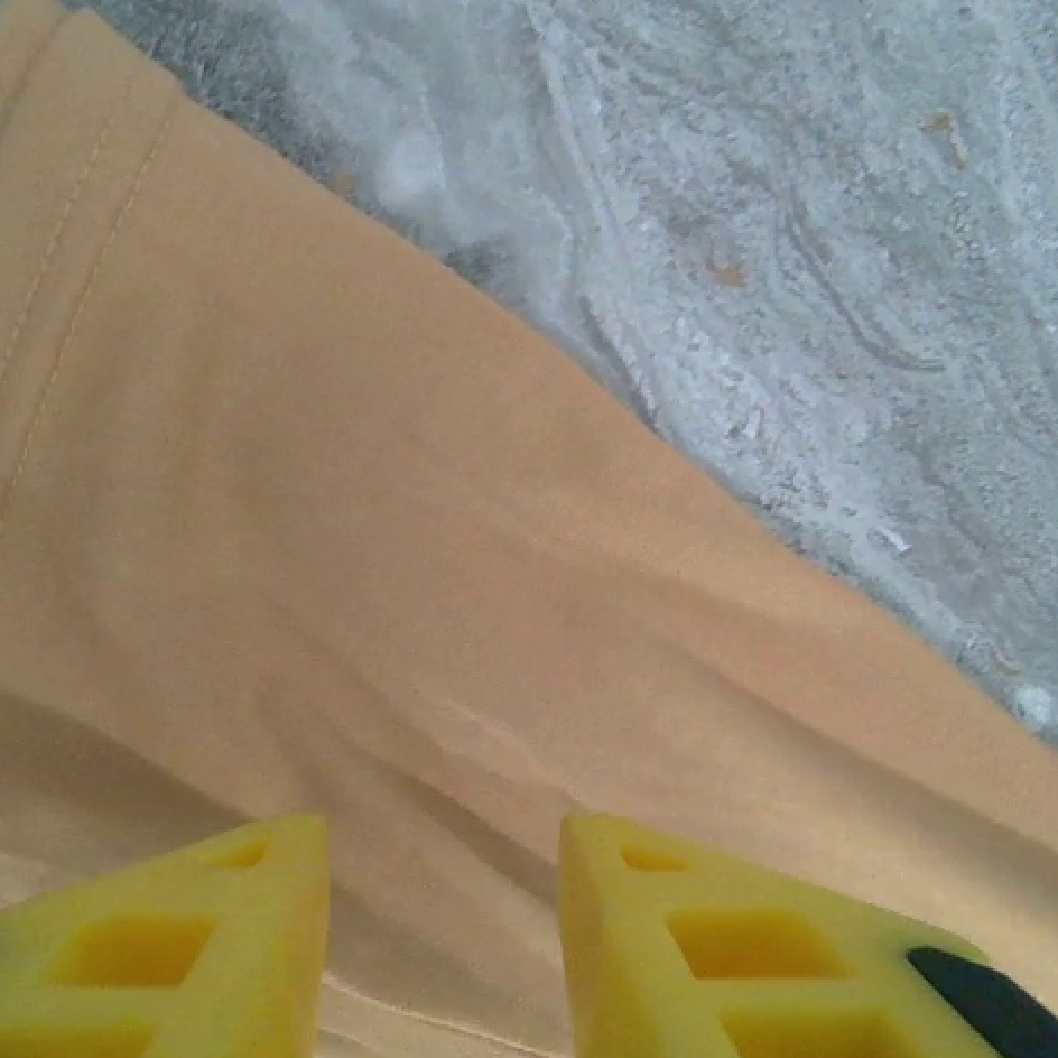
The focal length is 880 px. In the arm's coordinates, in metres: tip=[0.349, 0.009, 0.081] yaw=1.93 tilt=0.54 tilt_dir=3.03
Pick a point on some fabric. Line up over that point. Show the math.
Fabric: pixel (263, 509)
Going straight down, the gripper lands at: (348, 746)
Gap right in the picture ≈ -0.015 m
Gap up in the picture ≈ 0.041 m
Picture right, in the arm's axes = (cos(yaw), sin(yaw)) = (cos(1.93), sin(1.93)) = (-0.352, 0.936)
Picture up, in the arm's axes = (-sin(yaw), cos(yaw)) = (-0.936, -0.352)
Move = gap right · picture right + gap up · picture up = -0.015 · (-0.352, 0.936) + 0.041 · (-0.936, -0.352) = (-0.033, -0.028) m
New position = tip + move = (0.349, 0.009) + (-0.033, -0.028) = (0.316, -0.019) m
Distance to move = √((-0.033)² + (-0.028)²) = 0.043 m
Already lined up (within 0.02 m)? 0.043 ≥ 0.02, so no
